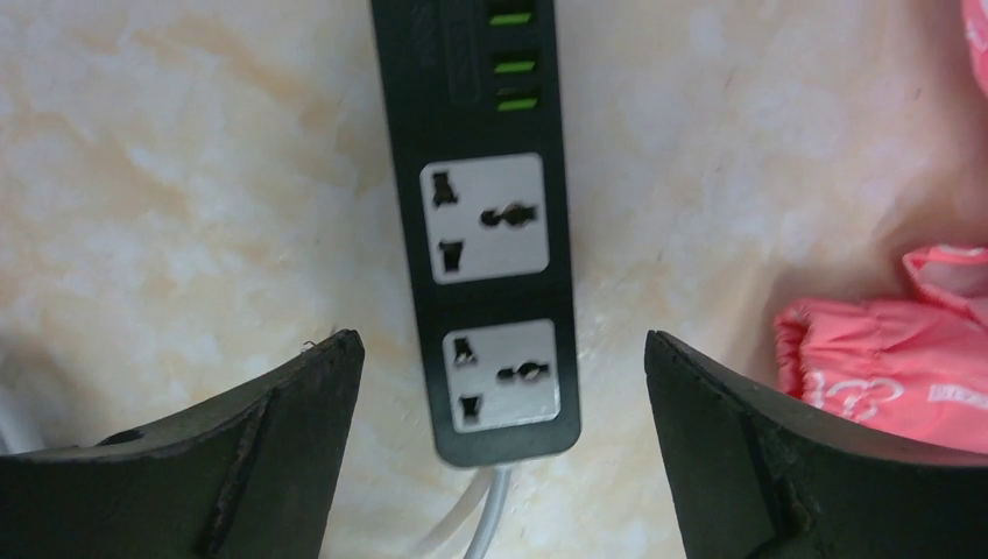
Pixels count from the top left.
<question>How much more must the gripper move forward for its fingers to be level with the socket near (x=485, y=191)?</question>
<answer>about 2.9 centimeters</answer>
<question>Along the viewing direction, how far away is the black power strip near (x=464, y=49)?</question>
<answer>about 13.3 centimeters</answer>
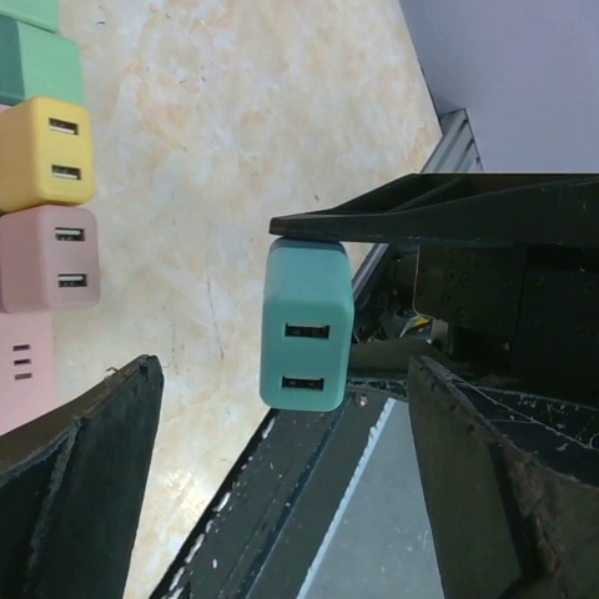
<question>How much more must the gripper move forward for its fingers to be level with the teal plug near (x=308, y=305)?</question>
<answer>about 1.4 centimeters</answer>
<question>Along the viewing direction, how far away is the green plug near (x=23, y=61)?</question>
<answer>about 24.4 centimeters</answer>
